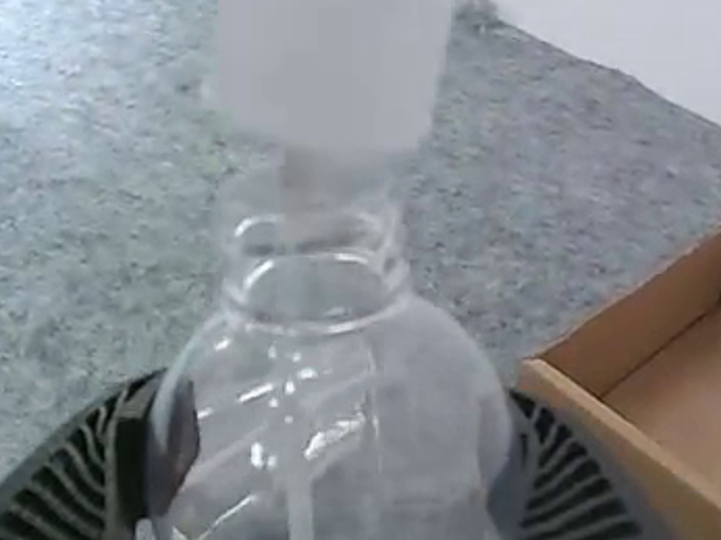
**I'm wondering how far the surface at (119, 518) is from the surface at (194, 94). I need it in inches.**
14.1

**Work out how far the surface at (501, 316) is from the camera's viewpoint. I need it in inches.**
13.6

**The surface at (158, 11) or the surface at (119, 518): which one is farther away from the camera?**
surface at (158, 11)

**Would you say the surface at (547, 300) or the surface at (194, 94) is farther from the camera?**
surface at (194, 94)

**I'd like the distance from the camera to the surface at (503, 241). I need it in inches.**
15.0

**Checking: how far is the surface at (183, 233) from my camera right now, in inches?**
14.0

